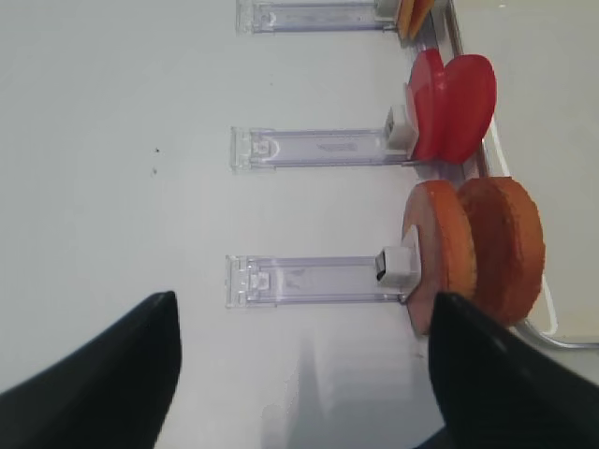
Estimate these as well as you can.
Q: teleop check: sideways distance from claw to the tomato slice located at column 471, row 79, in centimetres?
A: right by 11.9 cm
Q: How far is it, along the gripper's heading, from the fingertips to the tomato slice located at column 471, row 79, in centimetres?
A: 22.2 cm
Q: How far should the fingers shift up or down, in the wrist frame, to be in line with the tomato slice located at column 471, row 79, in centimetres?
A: up by 3.4 cm
